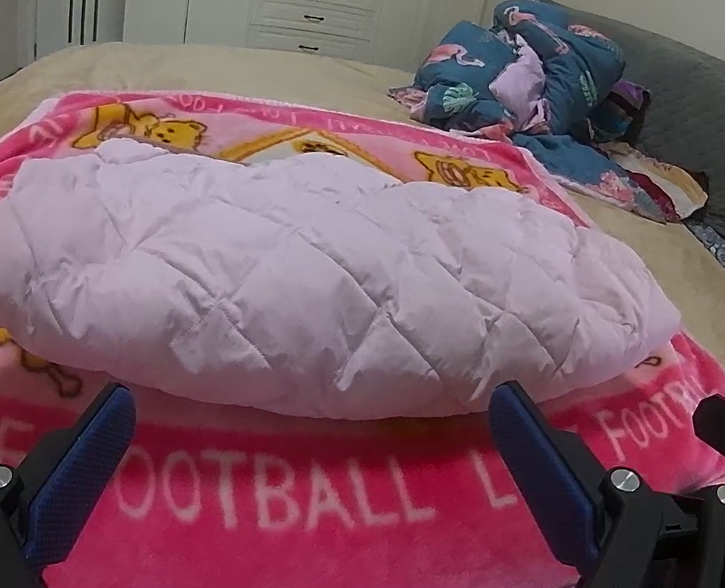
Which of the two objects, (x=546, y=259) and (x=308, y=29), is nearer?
(x=546, y=259)

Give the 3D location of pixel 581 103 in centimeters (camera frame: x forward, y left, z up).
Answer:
(110.1, -67.7, 55.4)

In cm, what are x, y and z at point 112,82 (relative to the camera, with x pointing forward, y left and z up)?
(87.2, 62.1, 53.5)

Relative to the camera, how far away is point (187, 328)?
21.4cm

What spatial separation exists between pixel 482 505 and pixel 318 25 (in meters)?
2.865

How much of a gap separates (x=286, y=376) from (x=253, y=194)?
0.458 ft

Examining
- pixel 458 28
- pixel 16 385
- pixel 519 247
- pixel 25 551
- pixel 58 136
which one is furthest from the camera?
pixel 458 28

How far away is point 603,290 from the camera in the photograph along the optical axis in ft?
1.152

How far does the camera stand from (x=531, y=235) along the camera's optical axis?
0.390 meters

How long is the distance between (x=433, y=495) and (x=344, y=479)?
0.062 meters

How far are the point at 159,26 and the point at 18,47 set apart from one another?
55.87 inches

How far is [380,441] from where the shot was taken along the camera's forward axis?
295mm

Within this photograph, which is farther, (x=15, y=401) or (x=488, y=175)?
(x=488, y=175)

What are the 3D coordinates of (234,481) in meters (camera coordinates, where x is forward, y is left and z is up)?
(0.242, 0.075, -0.117)

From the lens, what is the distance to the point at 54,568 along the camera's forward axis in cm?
15.8

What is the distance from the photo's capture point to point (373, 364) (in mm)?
258

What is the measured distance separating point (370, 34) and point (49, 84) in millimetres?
2307

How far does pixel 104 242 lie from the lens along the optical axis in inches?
8.83

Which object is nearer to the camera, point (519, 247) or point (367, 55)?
point (519, 247)

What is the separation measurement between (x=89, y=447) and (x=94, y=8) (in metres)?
3.567

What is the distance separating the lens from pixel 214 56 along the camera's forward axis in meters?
1.331

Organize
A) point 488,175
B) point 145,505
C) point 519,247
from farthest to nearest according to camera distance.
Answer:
point 488,175 → point 519,247 → point 145,505

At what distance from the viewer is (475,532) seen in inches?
10.01
